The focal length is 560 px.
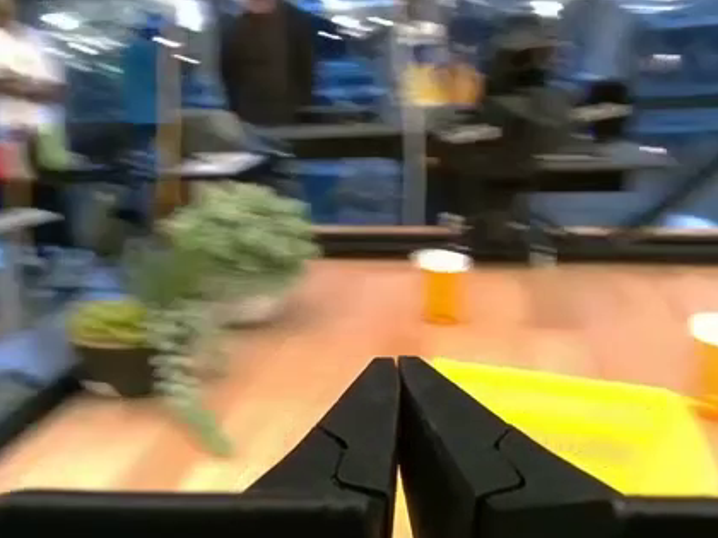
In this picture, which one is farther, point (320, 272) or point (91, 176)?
point (91, 176)

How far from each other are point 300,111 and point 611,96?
2.436 feet

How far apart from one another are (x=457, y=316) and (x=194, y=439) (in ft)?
0.960

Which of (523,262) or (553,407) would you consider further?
(523,262)

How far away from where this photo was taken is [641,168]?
1063mm

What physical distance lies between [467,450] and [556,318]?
53.6 centimetres

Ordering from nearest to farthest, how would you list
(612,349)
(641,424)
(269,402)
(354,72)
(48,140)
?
(641,424) < (269,402) < (612,349) < (48,140) < (354,72)

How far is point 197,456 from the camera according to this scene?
0.375 metres

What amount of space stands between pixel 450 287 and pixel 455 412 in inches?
19.15

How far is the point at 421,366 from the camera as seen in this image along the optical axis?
0.102 m

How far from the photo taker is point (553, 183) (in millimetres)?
1088

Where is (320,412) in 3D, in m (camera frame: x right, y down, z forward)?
(-0.030, 0.111, 0.424)

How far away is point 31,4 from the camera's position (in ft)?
10.274

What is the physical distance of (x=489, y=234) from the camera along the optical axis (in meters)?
0.735

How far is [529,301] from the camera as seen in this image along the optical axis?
24.07 inches

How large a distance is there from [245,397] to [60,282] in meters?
2.633

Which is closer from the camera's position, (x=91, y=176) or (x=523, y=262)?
(x=523, y=262)

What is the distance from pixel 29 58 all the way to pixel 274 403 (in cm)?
271.0

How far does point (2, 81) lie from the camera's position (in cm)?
242.3

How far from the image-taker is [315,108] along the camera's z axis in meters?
1.203

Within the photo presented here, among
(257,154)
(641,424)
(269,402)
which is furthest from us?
(257,154)

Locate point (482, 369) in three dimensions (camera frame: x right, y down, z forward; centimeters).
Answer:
(8.1, 6.6, 36.5)

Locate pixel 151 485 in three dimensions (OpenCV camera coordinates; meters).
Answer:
(-0.134, 0.140, 0.347)
